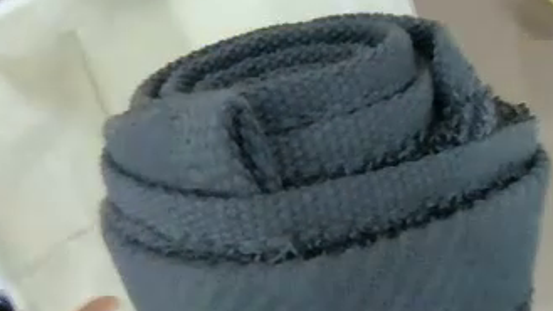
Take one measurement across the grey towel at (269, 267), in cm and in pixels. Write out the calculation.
True size ~ 6.1 cm
Edge pixels: (118, 267), (531, 267)
Size in the image = 531 - 118 = 413 px
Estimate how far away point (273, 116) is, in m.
0.075
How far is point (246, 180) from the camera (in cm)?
7.3
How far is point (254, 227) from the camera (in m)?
0.073
